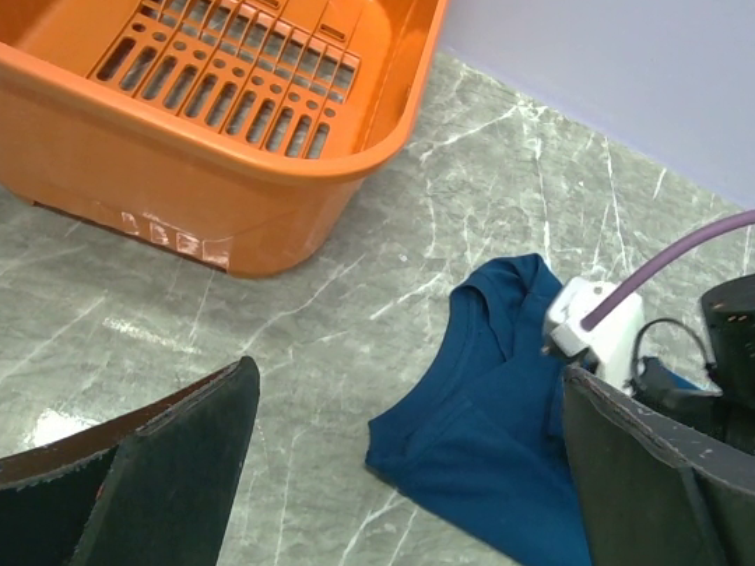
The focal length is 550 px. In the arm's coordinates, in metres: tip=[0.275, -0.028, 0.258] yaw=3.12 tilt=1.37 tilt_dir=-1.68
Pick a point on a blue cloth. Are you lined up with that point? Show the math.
Blue cloth: at (470, 445)
Where the gripper would land, going straight down: (260, 497)
Error right in the picture ≈ 0.138 m
Error up in the picture ≈ 0.043 m
Picture right, in the arm's axes = (cos(yaw), sin(yaw)) = (cos(3.12), sin(3.12)) = (-1.000, 0.022)
Picture up, in the arm's axes = (-sin(yaw), cos(yaw)) = (-0.022, -1.000)
Move = error right × picture right + error up × picture up = 0.138 × (-1.000, 0.022) + 0.043 × (-0.022, -1.000) = (-0.139, -0.040) m
Goal = tip + move = (0.275, -0.028) + (-0.139, -0.040) = (0.136, -0.068) m
Length of the move = √((-0.139)² + (-0.040)²) = 0.145 m
Lined up (within 0.02 m)? 0.145 ≥ 0.02, so no
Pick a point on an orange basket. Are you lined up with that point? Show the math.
Orange basket: at (271, 85)
Where the gripper would land, going straight down: (260, 497)
Error right in the picture ≈ -0.045 m (measured parallel to the ground, though from here the point appears right of the landing spot)
Error up in the picture ≈ 0.326 m
Picture right, in the arm's axes = (cos(yaw), sin(yaw)) = (cos(3.12), sin(3.12)) = (-1.000, 0.022)
Picture up, in the arm's axes = (-sin(yaw), cos(yaw)) = (-0.022, -1.000)
Move = error right × picture right + error up × picture up = -0.045 × (-1.000, 0.022) + 0.326 × (-0.022, -1.000) = (0.038, -0.327) m
Goal = tip + move = (0.275, -0.028) + (0.038, -0.327) = (0.313, -0.355) m
Length of the move = √(0.038² + (-0.327)²) = 0.329 m
Lined up (within 0.02 m)? 0.329 ≥ 0.02, so no
